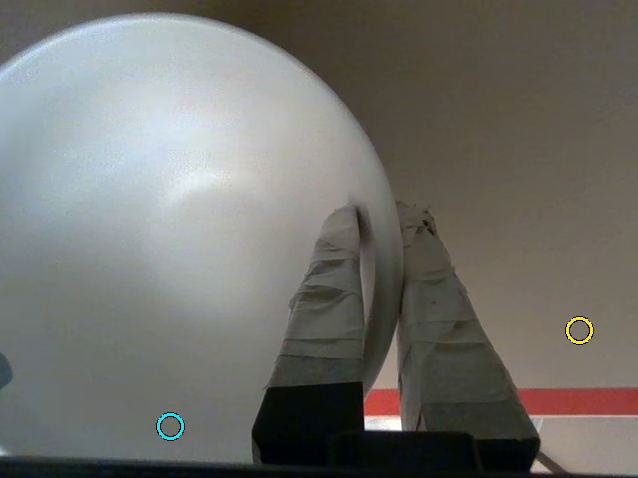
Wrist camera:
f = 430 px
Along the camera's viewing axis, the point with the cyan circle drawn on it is 0.14 m out.
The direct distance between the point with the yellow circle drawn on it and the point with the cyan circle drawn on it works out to 0.14 m.
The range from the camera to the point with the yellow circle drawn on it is 0.15 m.
